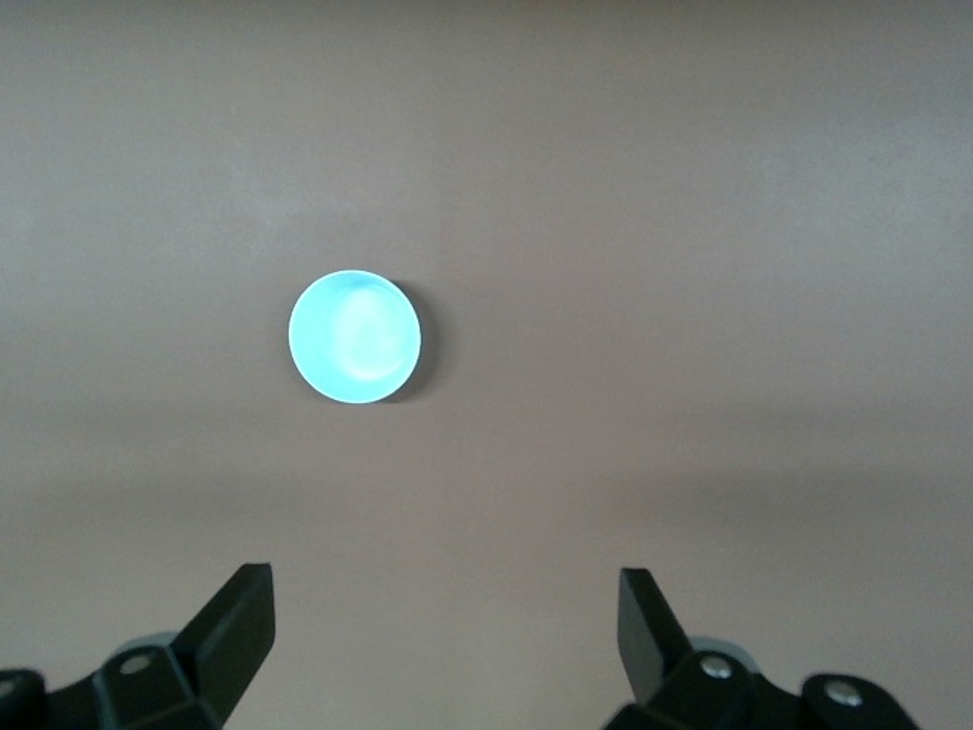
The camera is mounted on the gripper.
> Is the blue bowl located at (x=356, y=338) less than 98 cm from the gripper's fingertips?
Yes.
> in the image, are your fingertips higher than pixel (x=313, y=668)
Yes.
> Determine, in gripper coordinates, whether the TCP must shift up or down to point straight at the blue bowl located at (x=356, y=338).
Up.
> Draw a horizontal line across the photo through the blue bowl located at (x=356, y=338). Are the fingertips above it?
No.
